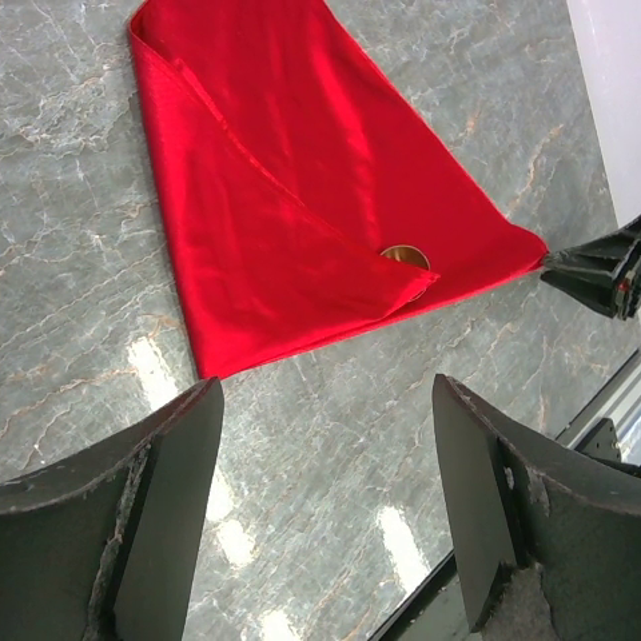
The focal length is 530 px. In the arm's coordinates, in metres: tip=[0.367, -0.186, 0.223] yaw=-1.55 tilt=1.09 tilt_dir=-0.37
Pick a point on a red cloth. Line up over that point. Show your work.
Red cloth: pixel (295, 167)
Spot straight below the gripper: (128, 377)
Offset right in the image ≈ 0.117 m
Offset up in the image ≈ 0.158 m
Image right, in the arm's axes = (cos(yaw), sin(yaw)) = (cos(-1.55), sin(-1.55)) = (0.021, -1.000)
Image up, in the arm's axes = (-sin(yaw), cos(yaw)) = (1.000, 0.021)
Move = offset right · image right + offset up · image up = 0.117 · (0.021, -1.000) + 0.158 · (1.000, 0.021) = (0.160, -0.114) m
New position = tip + move = (0.367, -0.186) + (0.160, -0.114) = (0.527, -0.300) m
Distance to move = √(0.160² + (-0.114)²) = 0.196 m
Lined up already (within 0.02 m)? 0.196 ≥ 0.02, so no
